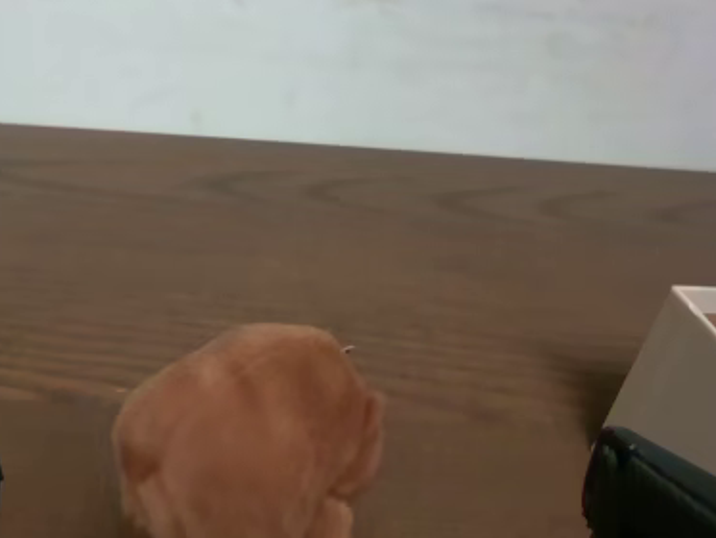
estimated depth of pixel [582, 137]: 622mm
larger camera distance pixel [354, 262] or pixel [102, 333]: pixel [354, 262]
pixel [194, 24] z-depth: 521mm
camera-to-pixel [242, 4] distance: 516mm
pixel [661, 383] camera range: 284mm
